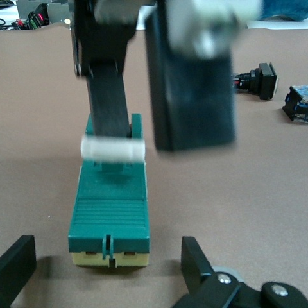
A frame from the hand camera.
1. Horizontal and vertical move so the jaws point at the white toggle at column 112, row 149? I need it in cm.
0.4 cm to the right, 6.8 cm up
